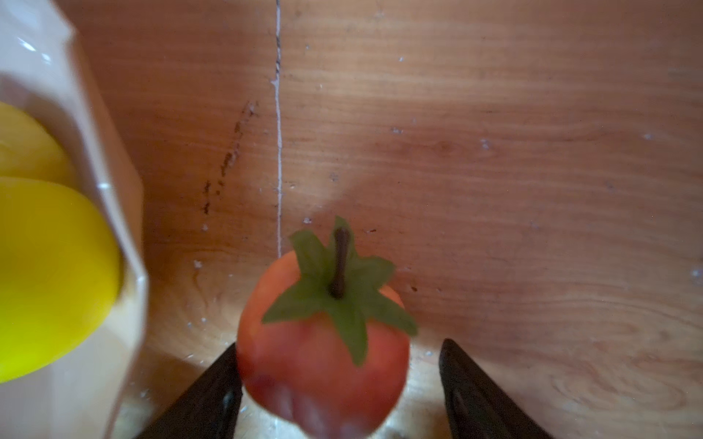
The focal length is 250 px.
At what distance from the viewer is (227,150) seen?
126 millimetres

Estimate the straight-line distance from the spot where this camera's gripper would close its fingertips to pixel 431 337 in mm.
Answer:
42

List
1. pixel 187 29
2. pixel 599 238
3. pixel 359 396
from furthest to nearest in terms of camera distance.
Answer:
pixel 187 29
pixel 599 238
pixel 359 396

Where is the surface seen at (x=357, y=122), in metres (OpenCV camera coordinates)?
(0.006, -0.040, 0.114)

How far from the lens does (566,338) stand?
101 millimetres

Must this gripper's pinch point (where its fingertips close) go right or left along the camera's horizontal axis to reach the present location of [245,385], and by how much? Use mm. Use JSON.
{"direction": "left", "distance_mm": 32}

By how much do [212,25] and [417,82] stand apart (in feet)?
0.353

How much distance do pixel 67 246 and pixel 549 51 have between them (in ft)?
0.630

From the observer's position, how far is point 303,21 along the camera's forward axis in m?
0.118

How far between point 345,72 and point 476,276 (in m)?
0.104

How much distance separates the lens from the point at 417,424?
0.113 meters

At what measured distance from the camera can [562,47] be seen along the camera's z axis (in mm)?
100

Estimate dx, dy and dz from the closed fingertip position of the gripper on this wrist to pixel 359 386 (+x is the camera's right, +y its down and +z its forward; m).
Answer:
(0.004, -0.006, -0.027)

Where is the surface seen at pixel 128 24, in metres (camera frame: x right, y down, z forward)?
(-0.117, -0.096, 0.133)

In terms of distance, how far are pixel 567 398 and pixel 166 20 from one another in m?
0.252

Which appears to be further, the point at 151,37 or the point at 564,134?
the point at 151,37

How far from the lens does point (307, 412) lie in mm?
68

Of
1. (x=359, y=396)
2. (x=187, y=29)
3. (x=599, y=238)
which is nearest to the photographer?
(x=359, y=396)

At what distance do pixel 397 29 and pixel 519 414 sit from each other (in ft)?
0.445

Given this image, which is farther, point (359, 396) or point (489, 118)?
point (489, 118)

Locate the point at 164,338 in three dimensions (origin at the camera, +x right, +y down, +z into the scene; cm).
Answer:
(-9.8, 6.3, 13.4)

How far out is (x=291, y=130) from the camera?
0.120 metres

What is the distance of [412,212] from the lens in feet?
0.364

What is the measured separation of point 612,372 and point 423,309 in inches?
2.99

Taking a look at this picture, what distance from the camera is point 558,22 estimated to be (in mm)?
100

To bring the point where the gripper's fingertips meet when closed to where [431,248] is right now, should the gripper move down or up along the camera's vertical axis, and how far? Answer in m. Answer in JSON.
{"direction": "up", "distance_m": 0.036}

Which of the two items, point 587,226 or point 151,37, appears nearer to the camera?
point 587,226
